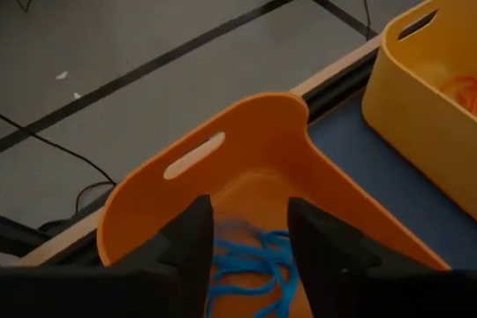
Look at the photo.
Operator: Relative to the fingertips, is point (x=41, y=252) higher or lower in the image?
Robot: lower
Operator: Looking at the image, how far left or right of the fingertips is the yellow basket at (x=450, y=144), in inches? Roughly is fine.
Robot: 6 inches right
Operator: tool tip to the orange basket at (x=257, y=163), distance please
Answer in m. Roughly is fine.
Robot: 0.12 metres
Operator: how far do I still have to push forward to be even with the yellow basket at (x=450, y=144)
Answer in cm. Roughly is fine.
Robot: 9 centimetres
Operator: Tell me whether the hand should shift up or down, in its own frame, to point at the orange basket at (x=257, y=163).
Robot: down
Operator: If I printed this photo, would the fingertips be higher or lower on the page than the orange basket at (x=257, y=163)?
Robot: lower
